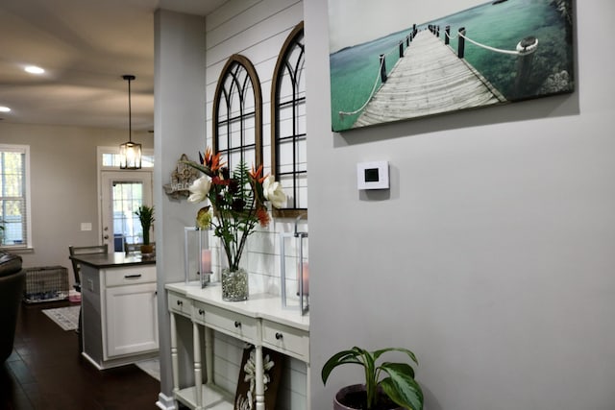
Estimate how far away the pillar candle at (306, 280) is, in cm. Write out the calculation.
Edge pixels: (306, 261), (305, 294)
Real span ≈ 15.4 cm
Span in pixels = √((306 - 305)² + (294 - 261)²) = 33 px
Focal length ≈ 500 px
Depth = focal length · real span / span in pixels = 500 · 15.4 / 33 = 233.3 cm
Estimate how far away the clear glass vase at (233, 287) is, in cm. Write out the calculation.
Edge pixels: (238, 268), (238, 301)
Real span ≈ 18.1 cm
Span in pixels = 301 - 268 = 33 px
Depth = focal length · real span / span in pixels = 500 · 18.1 / 33 = 274.2 cm
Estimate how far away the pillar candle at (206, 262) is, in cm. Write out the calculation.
Edge pixels: (206, 248), (206, 273)
Real span ≈ 15.9 cm
Span in pixels = 273 - 248 = 25 px
Depth = focal length · real span / span in pixels = 500 · 15.9 / 25 = 318.0 cm
